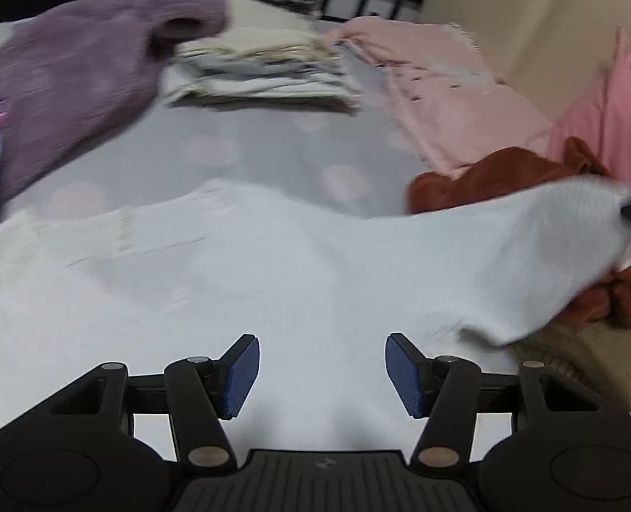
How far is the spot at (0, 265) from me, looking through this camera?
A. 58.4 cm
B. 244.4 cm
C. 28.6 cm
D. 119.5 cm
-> C. 28.6 cm
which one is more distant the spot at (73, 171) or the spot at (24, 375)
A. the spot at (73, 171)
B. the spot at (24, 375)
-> A. the spot at (73, 171)
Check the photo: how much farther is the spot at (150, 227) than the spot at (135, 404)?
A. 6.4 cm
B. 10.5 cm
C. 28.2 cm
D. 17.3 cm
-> C. 28.2 cm
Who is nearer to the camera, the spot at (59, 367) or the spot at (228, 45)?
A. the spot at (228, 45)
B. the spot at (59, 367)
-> B. the spot at (59, 367)
